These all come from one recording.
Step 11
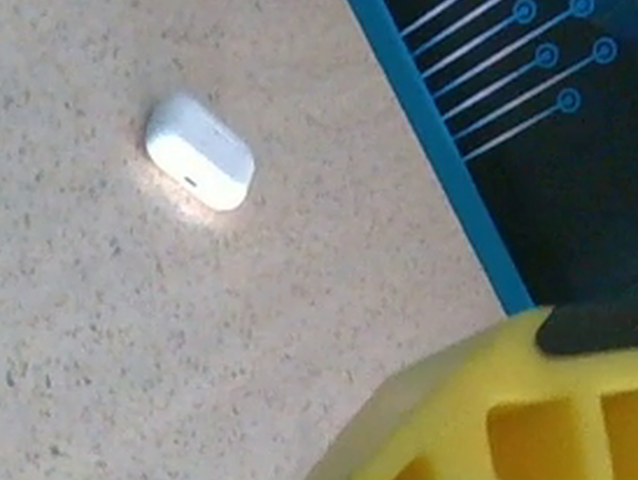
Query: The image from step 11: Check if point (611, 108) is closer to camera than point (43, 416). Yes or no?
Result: no
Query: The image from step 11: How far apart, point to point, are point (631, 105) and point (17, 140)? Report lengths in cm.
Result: 43.3 centimeters
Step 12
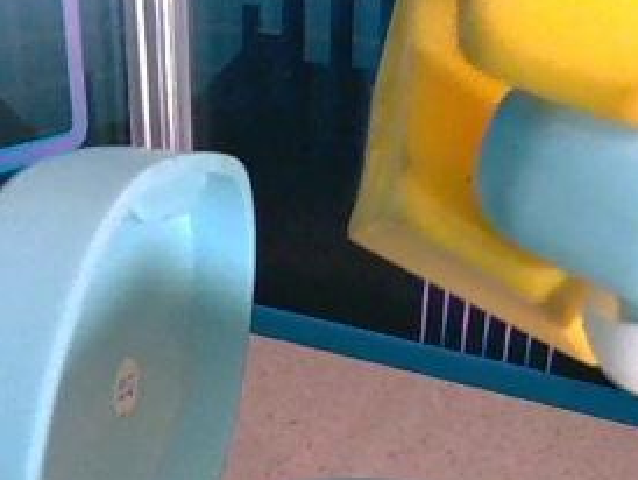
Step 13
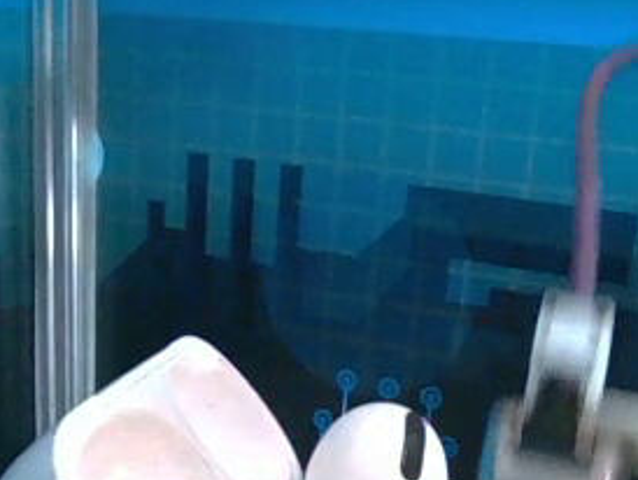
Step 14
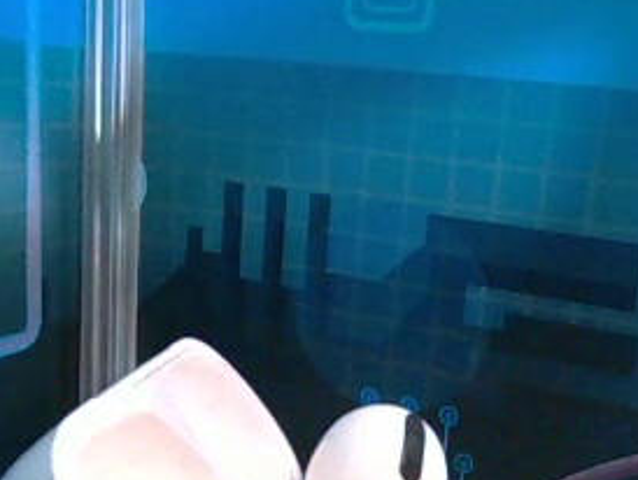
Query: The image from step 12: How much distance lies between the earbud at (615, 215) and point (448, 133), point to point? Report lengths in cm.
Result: 2.2 centimeters
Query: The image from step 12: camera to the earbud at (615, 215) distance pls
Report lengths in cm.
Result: 6.1 centimeters
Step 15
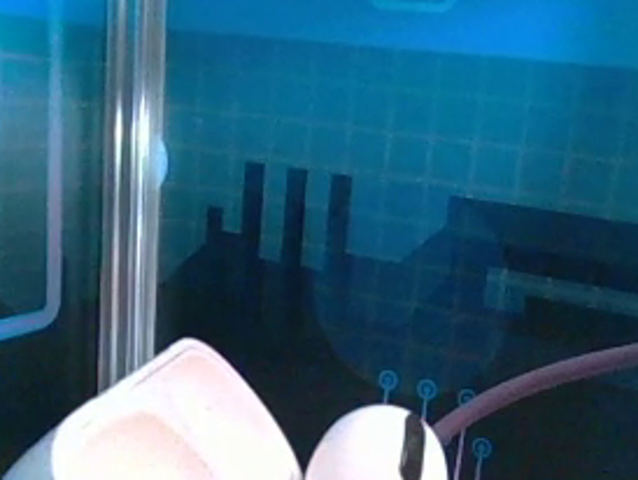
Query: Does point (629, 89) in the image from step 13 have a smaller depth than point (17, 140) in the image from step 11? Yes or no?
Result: no
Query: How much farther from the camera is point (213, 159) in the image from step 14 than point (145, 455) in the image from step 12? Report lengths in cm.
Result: 73.8 centimeters
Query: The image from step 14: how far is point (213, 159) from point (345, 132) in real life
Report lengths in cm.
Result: 13.3 centimeters
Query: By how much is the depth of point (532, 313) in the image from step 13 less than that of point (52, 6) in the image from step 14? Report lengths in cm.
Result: 12.8 centimeters
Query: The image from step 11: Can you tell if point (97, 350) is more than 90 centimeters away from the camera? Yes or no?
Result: no
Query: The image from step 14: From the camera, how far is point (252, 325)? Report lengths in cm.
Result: 82.8 centimeters
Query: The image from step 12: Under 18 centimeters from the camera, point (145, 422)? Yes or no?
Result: yes
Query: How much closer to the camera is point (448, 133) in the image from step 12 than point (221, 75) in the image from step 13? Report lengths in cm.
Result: 67.2 centimeters
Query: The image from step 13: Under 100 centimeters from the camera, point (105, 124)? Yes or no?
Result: yes
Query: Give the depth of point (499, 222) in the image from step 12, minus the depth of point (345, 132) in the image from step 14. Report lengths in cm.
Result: -69.9 centimeters
